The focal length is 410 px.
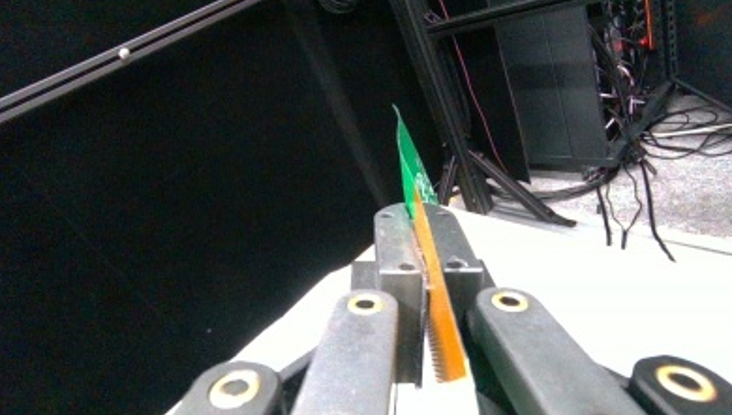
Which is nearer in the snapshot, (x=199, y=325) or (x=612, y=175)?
(x=199, y=325)

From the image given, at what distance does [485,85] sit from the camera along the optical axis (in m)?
1.450

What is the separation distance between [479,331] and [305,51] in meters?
1.286

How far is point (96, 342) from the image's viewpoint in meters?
1.072

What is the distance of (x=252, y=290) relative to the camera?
1305 mm

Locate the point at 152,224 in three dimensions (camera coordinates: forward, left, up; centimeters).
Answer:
(108.9, 56.2, -4.5)

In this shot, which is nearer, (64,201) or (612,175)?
(64,201)

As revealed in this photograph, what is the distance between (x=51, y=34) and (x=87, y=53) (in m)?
0.066

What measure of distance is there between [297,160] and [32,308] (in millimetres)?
761

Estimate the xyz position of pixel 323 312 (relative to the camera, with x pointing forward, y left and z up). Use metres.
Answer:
(0.471, 0.048, -0.121)

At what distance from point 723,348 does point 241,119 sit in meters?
1.134

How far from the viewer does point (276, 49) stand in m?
1.184

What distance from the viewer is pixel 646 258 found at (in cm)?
36.0

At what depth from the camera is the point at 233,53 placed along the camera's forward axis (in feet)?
3.659

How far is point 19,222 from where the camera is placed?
0.927 meters

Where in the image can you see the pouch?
(430,293)

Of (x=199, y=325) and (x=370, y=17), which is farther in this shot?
(x=370, y=17)

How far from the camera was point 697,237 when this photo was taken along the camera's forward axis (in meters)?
1.134
